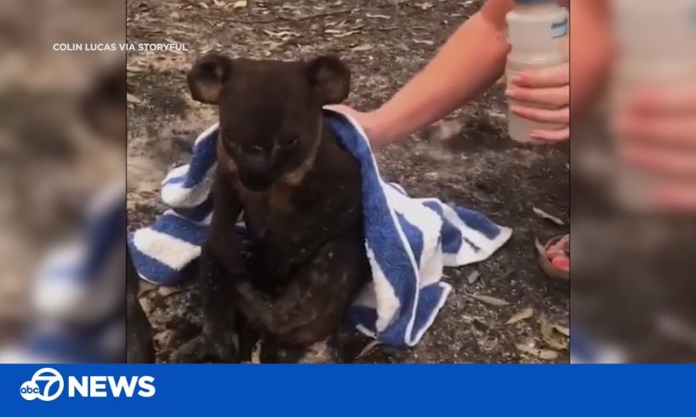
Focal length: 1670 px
Judging by eye, the blue and white towel at <387, 237> is 3.01 meters from the camera.
Seen from the camera, the koala at <276, 206> lies at a depth of 3.03 meters.
The point at <170, 163> appears at a camera distance of 3.07 meters.
The segment joining the koala at <276, 206> and the blue and white towel at <387, 237> has a length of 0.21 meters.
The point at <288, 211> sits 3.04 meters from the camera.
